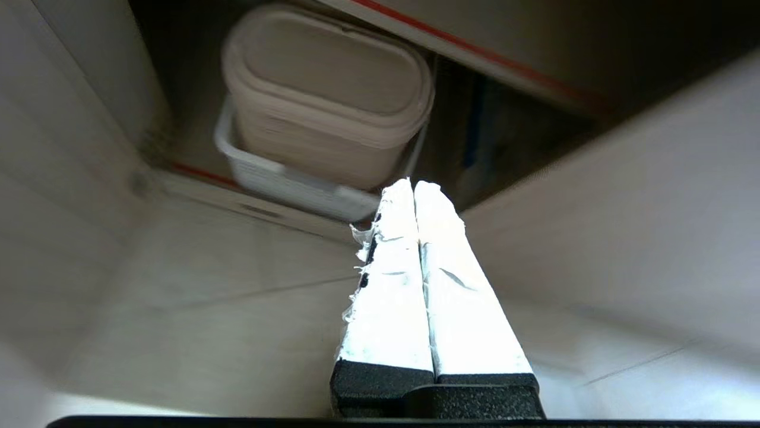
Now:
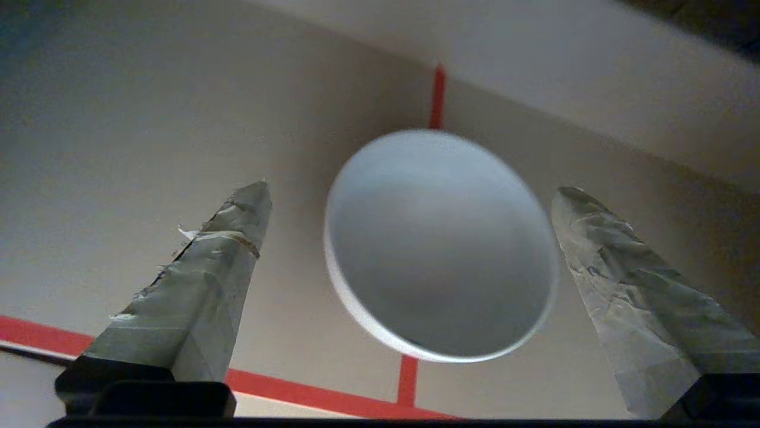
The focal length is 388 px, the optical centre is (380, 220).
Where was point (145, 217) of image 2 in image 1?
out of view
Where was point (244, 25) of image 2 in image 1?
out of view
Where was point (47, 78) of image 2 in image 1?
out of view
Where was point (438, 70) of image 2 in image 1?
out of view
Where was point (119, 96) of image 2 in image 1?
out of view
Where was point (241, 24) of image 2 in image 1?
out of view
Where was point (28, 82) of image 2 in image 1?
out of view
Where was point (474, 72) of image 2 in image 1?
out of view
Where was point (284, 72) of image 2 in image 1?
out of view
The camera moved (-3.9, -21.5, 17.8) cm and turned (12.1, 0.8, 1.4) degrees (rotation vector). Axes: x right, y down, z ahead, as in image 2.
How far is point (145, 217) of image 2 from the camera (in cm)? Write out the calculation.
Same point in image 1: out of view, so can't triangulate
Depth: about 19.5 cm
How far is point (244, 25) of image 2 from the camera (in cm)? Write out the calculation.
Same point in image 1: out of view, so can't triangulate
Depth: about 26.7 cm
